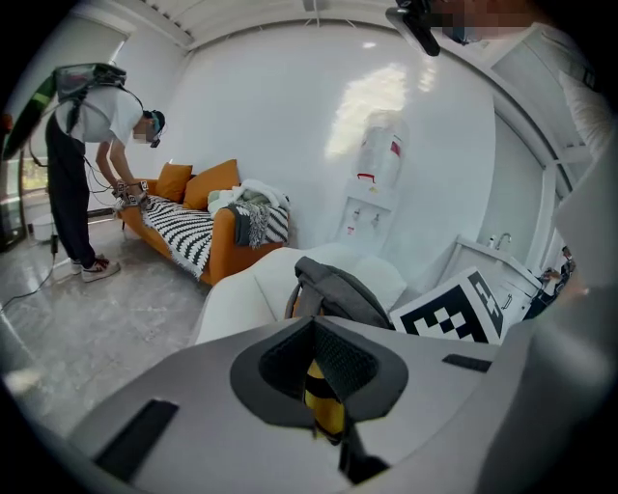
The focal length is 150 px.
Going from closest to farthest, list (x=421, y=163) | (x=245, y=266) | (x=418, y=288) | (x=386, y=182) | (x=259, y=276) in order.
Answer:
(x=259, y=276)
(x=245, y=266)
(x=386, y=182)
(x=421, y=163)
(x=418, y=288)

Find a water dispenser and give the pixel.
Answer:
(372, 182)

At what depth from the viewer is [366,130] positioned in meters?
0.681

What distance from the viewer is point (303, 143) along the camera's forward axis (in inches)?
37.62

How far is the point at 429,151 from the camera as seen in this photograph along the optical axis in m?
0.798

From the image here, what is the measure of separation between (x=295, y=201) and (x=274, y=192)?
256 mm

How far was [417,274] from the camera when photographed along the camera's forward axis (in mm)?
1037

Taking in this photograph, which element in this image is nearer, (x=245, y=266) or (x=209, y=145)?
(x=245, y=266)

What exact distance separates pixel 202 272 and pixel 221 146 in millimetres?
1216

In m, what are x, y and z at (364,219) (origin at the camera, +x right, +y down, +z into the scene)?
(0.281, -0.144, 0.728)

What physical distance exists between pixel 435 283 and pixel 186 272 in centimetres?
192.7

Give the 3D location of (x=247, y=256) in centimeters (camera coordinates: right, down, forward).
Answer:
(-28.0, 4.1, 62.0)

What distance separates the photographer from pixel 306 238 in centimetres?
113.2

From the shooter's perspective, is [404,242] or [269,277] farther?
[404,242]

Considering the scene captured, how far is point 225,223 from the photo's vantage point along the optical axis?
488 mm

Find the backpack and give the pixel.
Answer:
[333, 288]

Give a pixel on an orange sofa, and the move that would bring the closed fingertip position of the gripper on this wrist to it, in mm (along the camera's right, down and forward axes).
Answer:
[224, 247], offset (-337, -52, 401)

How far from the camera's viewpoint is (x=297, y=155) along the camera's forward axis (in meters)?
0.987

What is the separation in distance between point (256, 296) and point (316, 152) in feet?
3.350

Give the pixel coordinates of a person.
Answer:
[70,174]

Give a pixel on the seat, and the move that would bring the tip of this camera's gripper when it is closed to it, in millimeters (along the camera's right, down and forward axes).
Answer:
(251, 288), offset (-197, 81, 330)

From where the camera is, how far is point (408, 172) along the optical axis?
0.874 meters
